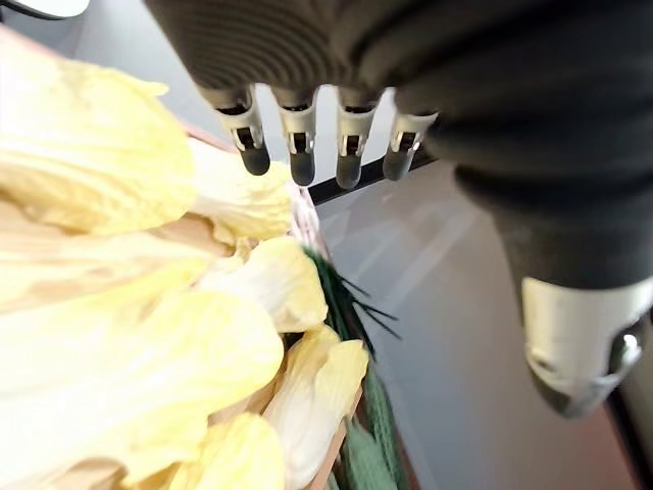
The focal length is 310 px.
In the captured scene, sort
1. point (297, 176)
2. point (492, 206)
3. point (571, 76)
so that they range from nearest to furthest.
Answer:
point (571, 76), point (492, 206), point (297, 176)

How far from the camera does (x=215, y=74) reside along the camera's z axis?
7.6 cm

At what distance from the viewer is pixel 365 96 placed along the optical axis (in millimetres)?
100

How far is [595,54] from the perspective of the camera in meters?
0.043

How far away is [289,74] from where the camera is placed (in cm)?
7.5

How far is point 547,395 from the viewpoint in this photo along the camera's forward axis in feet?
0.302

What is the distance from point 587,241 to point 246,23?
79mm

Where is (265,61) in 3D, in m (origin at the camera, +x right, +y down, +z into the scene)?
(-0.016, -0.045, 0.072)

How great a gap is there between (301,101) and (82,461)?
0.171 metres

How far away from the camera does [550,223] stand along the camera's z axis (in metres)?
0.060

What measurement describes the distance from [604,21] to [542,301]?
55 millimetres

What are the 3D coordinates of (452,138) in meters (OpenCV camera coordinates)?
(0.025, -0.025, 0.067)

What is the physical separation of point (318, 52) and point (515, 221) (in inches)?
2.21

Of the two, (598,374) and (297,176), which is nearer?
(598,374)

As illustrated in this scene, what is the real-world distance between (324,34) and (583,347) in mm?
91

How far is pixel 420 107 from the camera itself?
0.233 ft

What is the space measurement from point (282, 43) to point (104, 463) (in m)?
0.177

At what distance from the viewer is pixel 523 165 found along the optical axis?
0.058 metres

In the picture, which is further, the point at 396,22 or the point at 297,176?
the point at 297,176

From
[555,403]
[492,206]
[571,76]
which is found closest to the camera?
[571,76]

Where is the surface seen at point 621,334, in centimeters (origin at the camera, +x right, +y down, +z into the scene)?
(6.4, 1.8, 6.8)

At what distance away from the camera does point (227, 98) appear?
0.095 metres
